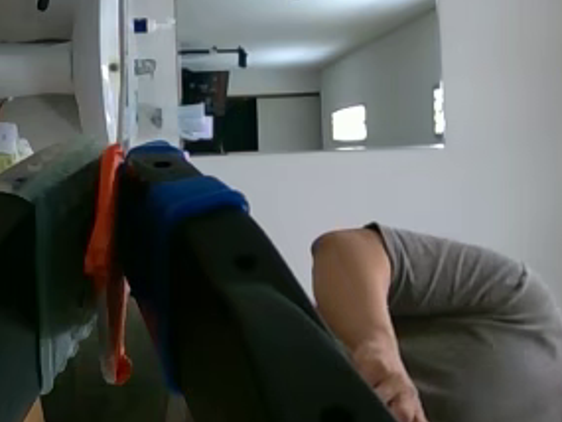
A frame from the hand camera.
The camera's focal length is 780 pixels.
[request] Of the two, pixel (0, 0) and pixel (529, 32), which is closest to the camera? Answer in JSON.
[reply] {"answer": "pixel (0, 0)"}
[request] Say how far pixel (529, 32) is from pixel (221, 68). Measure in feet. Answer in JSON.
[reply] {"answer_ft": 3.7}
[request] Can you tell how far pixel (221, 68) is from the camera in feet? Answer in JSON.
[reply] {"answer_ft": 9.9}
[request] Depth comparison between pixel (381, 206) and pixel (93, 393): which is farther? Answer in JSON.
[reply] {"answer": "pixel (381, 206)"}
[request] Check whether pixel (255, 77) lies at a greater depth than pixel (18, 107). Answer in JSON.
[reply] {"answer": true}
